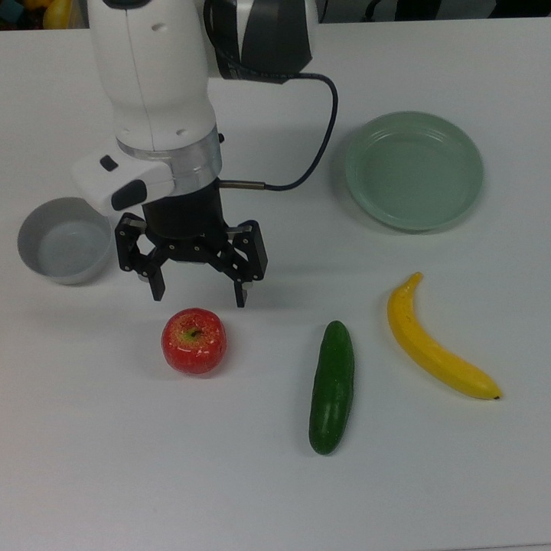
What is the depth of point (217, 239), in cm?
66.4
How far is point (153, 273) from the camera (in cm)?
71.7
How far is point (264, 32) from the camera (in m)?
0.57
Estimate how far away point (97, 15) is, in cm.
49.6
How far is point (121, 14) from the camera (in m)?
0.49
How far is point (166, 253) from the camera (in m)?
0.68
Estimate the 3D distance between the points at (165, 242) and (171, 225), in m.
0.05
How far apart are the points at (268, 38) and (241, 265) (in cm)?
23.3
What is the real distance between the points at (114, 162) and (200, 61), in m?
0.11
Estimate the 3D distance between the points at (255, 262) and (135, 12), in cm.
26.9
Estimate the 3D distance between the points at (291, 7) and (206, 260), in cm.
25.2
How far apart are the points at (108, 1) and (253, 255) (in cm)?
26.9
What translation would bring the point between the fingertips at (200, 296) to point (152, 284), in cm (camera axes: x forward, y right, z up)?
-2.0, -4.7, 1.4
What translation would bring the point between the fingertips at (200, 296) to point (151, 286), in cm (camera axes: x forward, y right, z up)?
-1.7, -4.9, 1.1
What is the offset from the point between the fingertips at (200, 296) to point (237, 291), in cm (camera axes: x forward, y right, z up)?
-3.1, 4.4, 0.7
